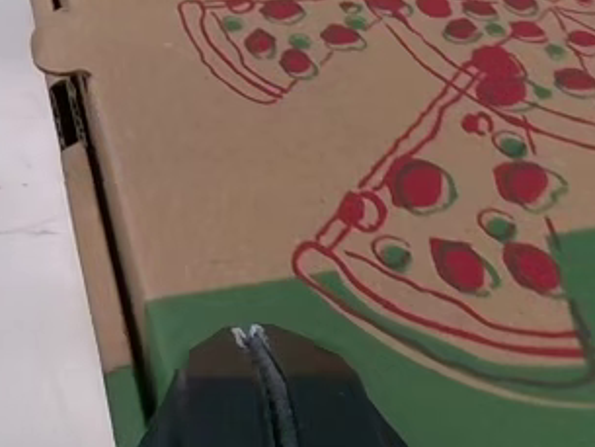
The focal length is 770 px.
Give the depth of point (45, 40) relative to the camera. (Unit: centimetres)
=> 14.1 centimetres
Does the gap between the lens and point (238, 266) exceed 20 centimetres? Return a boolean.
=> false
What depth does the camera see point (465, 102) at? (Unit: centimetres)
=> 15.1 centimetres
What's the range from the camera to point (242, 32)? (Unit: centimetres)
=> 15.3 centimetres
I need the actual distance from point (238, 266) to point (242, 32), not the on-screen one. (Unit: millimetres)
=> 57 millimetres
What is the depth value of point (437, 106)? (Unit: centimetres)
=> 14.9 centimetres
